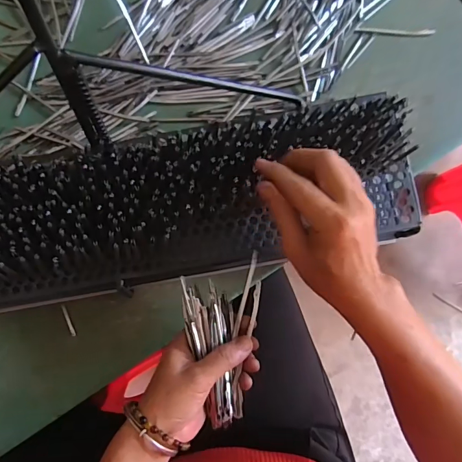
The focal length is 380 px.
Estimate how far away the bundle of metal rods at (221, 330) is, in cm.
35.3
